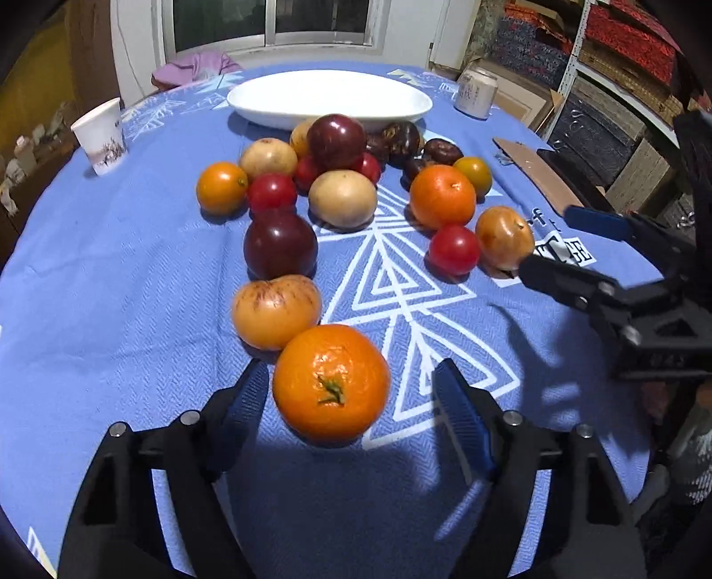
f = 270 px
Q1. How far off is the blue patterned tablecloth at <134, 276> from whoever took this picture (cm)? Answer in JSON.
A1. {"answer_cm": 13.7}

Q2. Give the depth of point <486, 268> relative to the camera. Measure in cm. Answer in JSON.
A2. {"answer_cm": 17.2}

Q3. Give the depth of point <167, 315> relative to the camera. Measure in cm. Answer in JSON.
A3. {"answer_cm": 12.7}

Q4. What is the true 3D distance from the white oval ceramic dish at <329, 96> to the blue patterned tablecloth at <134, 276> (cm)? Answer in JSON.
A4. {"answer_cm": 35.0}

